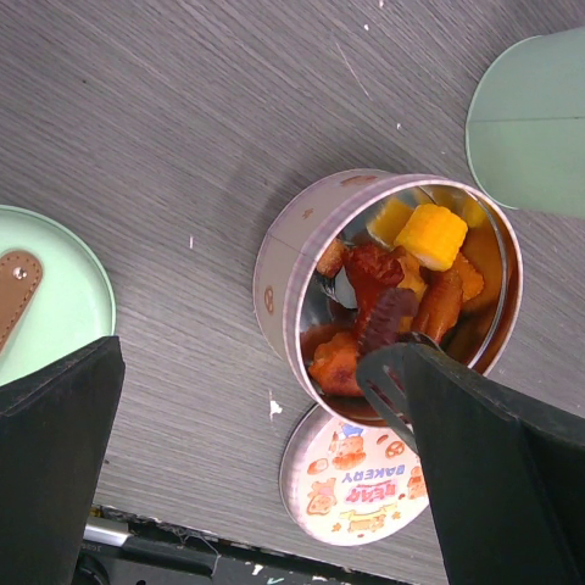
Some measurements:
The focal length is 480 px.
Sideways, where's the round tin at (350, 478) compared to the fingertips? (Unit: cm) Answer: Close to 5.8 cm to the right.
Determine the axial distance between the fingertips and the food at (432, 234). (Unit: cm) Answer: Roughly 11.4 cm ahead of the tips.
Would the gripper have to move left or right to meet the food at (432, 234)? Answer: Pretty sure it's right.
From the tips of the fingers, how far forward along the approach axis is the round tin at (350, 478)? (Unit: cm) Answer: Close to 2.9 cm.
